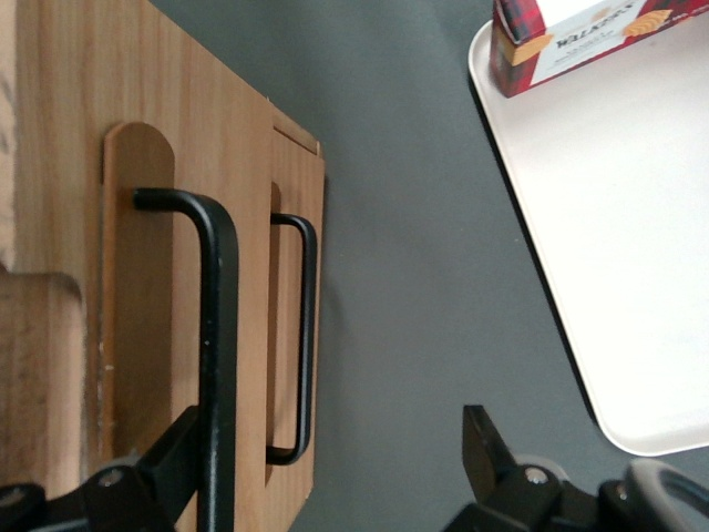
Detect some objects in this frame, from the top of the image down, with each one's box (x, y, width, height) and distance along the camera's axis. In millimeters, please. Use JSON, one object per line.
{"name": "wooden cabinet", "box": [0, 0, 323, 532], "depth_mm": 136}
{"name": "red cookie box", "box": [491, 0, 218, 96], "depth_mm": 276}
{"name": "white tray", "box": [469, 14, 240, 442], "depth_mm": 349}

